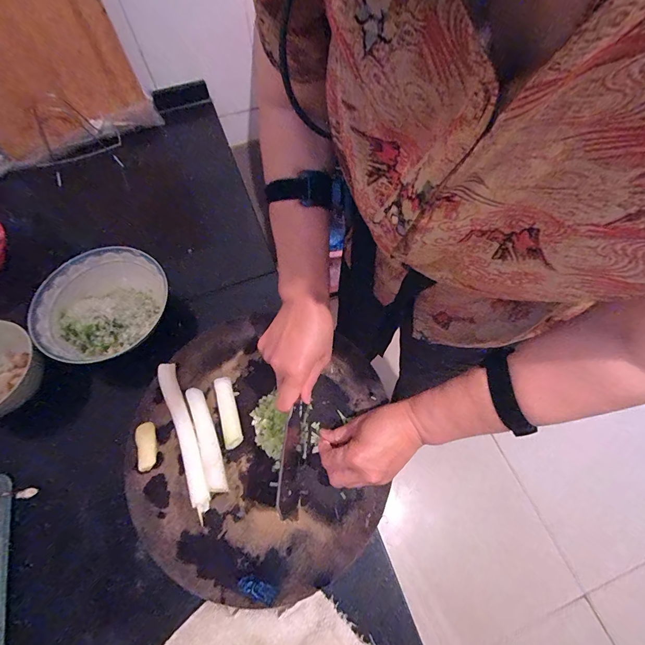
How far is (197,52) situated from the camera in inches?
32.36

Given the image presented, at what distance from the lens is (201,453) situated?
43.1 centimetres

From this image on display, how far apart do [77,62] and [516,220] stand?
93.7cm

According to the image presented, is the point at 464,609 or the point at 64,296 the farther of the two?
the point at 464,609

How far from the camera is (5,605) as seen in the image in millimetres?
391

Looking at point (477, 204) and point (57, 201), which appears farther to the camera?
point (57, 201)

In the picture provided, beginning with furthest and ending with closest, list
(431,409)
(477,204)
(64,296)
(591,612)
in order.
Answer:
(591,612), (64,296), (431,409), (477,204)

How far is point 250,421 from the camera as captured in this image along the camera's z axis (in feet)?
1.51

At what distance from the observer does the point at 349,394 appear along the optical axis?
1.558 ft

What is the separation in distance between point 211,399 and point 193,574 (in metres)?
0.20

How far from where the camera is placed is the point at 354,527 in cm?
40.2

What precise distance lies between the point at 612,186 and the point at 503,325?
0.818 ft

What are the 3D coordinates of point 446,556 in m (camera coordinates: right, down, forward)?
(0.416, 0.783, 1.127)

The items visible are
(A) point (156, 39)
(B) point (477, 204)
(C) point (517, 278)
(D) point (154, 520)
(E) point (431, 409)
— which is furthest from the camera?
(A) point (156, 39)

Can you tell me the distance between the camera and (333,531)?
0.40 meters

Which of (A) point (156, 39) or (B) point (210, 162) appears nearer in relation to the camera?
(A) point (156, 39)

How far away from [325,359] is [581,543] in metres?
1.32

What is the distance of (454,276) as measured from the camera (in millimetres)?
264

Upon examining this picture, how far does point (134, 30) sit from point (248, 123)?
31.7 centimetres

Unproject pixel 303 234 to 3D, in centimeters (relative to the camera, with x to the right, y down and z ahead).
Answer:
(-2.1, -9.7, 37.0)

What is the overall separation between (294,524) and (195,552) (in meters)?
0.12

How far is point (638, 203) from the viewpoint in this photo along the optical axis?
0.16m

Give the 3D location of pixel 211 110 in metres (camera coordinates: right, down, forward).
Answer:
(-0.293, -0.559, 0.887)
